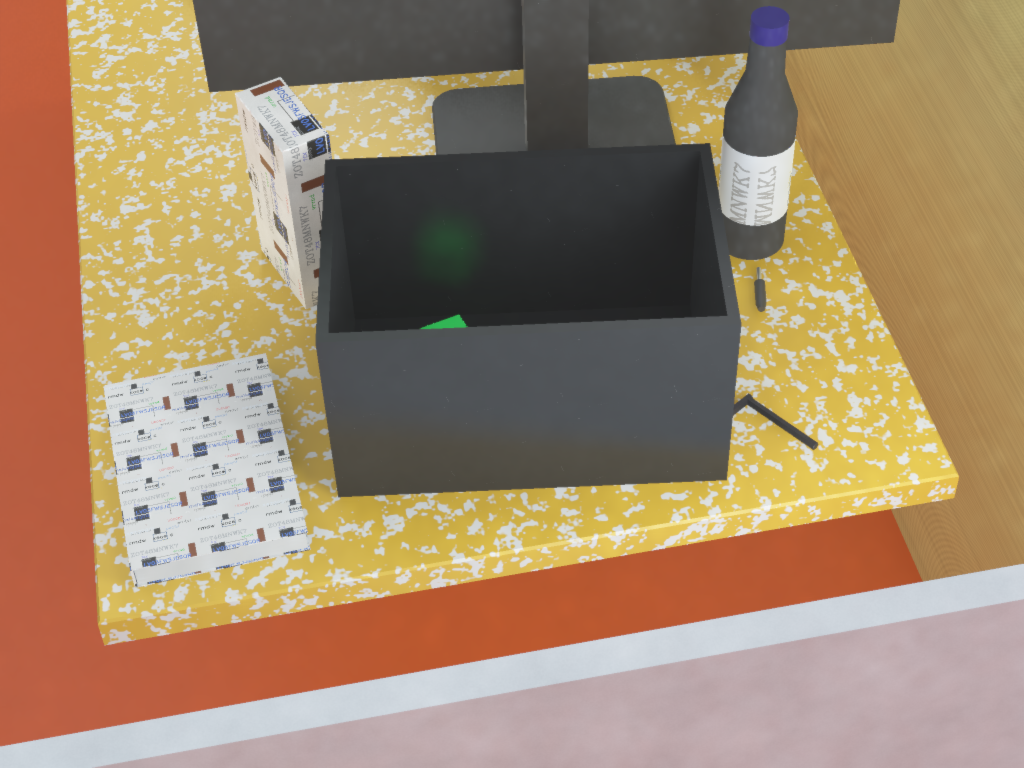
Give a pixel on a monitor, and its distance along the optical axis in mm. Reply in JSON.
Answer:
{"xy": [508, 43], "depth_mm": 1595}

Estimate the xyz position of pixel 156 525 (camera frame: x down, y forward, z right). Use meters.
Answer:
(0.106, 1.362, -0.266)

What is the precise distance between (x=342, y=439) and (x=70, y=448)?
1040mm

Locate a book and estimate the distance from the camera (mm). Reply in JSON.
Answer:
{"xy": [203, 470], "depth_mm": 1398}

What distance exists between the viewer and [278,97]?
1468 millimetres

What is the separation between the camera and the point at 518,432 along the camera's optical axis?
135.7 centimetres

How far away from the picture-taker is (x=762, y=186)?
151.4 centimetres

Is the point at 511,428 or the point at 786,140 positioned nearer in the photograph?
the point at 511,428

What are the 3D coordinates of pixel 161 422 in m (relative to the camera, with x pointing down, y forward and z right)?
(0.030, 1.433, -0.276)

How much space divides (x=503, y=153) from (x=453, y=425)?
0.224m

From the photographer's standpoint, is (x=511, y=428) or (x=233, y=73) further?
(x=233, y=73)

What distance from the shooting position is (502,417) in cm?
134.5

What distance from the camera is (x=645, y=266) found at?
1.501 metres

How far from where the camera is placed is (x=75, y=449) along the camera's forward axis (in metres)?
2.300

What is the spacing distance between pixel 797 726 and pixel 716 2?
83.5 centimetres

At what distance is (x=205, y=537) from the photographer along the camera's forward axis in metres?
1.353

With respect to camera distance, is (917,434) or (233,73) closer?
(917,434)

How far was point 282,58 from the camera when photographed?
5.203 feet

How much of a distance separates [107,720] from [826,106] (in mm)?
1104
